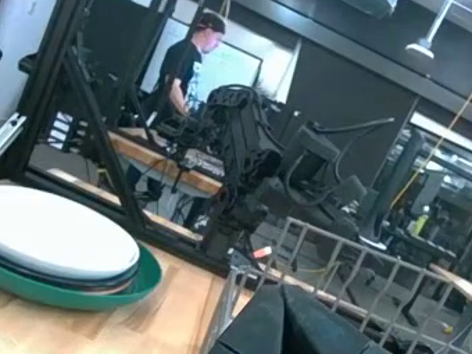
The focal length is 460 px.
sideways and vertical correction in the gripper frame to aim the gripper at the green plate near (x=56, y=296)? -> The gripper should go 19.6 centimeters left and 15.6 centimeters down.
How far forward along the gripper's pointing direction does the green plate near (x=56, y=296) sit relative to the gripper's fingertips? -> Approx. 28.5 centimeters.
